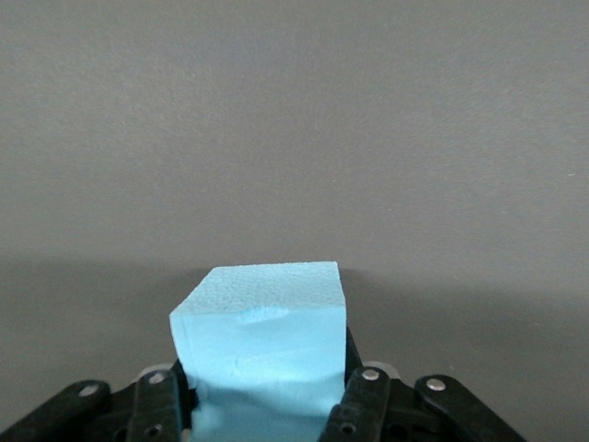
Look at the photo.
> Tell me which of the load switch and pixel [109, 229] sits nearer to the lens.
I can't tell, because I don't see any load switch.
> Depth to pixel [530, 333], please. Report lengths in cm.
19.6 cm
> i need the depth for the light blue block
Report lengths in cm.
11.8 cm
